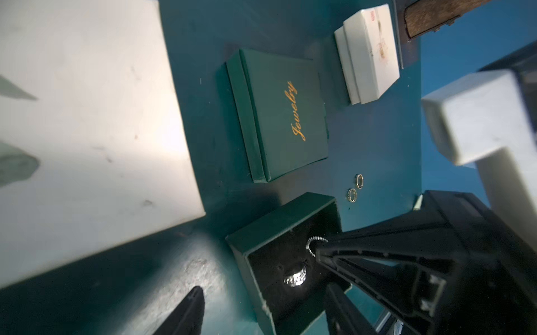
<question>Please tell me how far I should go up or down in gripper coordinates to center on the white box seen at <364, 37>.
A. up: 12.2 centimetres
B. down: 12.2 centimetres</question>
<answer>A</answer>
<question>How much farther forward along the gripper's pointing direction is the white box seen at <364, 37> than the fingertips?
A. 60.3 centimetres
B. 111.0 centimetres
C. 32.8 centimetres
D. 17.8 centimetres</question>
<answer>D</answer>
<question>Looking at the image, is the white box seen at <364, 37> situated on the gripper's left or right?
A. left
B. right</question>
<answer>B</answer>
